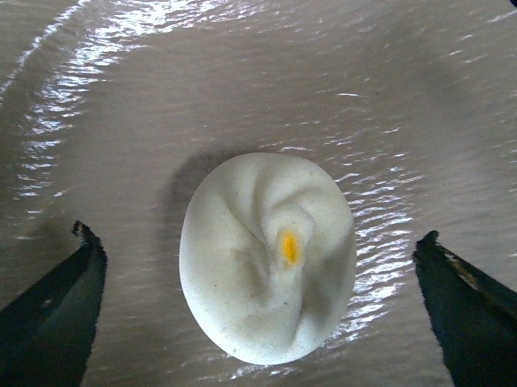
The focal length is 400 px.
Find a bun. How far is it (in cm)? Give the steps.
Position in the image: (268, 258)
Endpoints: (267, 153), (267, 364)
Size in the image = 364 - 153 = 211 px
Actual size ≈ 5.3 cm
Depth = focal length * actual size / size in the image = 400 * 5.3 / 211 = 10.0 cm
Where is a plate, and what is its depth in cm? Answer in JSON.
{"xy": [204, 73], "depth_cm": 12.6}
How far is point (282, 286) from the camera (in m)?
0.095
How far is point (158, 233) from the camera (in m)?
0.114
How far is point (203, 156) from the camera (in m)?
0.121
